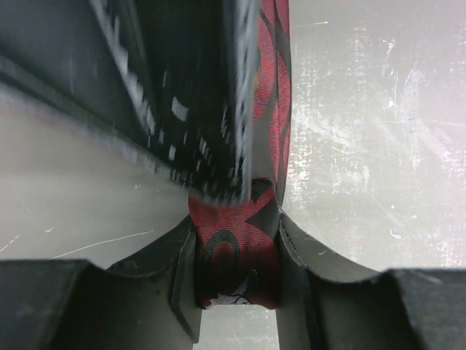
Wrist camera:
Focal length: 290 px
Prompt: In 3D, how far are the fingertips from the dark red patterned fabric necktie @ (238, 271)?
a: 50 millimeters
b: 80 millimeters
c: 32 millimeters
Response: a

